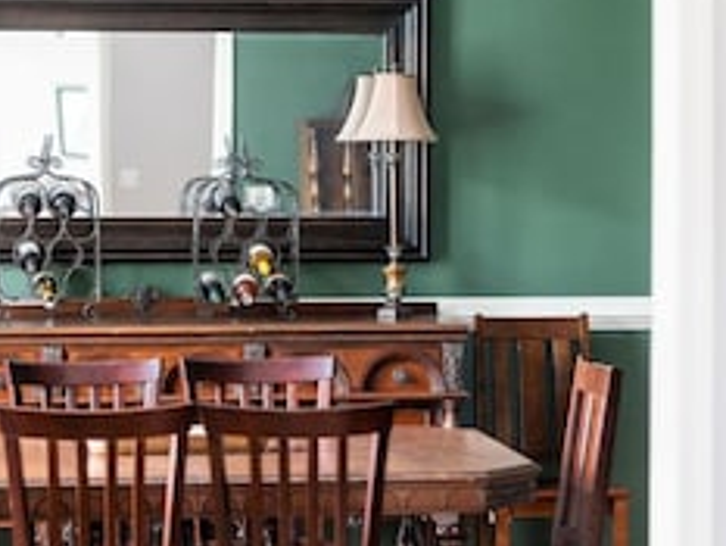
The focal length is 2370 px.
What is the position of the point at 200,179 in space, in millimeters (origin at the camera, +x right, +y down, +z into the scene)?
(-530, -306, 7748)

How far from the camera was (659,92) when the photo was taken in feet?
12.3

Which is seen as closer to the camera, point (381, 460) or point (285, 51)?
point (381, 460)

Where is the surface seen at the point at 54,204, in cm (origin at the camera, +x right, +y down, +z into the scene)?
(-98, -22, 757)

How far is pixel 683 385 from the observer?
3.64 metres

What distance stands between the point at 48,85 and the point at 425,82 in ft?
4.05

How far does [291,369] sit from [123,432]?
35.3 inches

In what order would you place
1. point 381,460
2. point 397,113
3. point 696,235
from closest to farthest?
point 696,235, point 381,460, point 397,113

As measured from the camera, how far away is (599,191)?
7902 mm

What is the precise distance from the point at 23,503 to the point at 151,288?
2761 mm

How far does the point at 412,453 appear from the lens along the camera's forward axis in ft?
18.9

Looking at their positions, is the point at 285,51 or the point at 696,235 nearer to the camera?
the point at 696,235

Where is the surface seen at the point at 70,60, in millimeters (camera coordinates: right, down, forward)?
(-958, -693, 7725)

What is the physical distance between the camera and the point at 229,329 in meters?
7.34

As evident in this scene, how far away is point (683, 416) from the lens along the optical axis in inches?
143

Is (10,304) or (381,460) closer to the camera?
(381,460)

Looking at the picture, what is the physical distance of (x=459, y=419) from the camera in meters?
7.66

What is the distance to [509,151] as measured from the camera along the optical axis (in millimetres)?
7859

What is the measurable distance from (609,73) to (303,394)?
5.51 feet

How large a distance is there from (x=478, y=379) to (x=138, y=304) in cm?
113

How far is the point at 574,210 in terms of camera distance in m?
7.90

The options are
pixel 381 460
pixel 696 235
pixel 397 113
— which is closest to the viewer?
pixel 696 235

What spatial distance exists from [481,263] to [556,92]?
0.62m
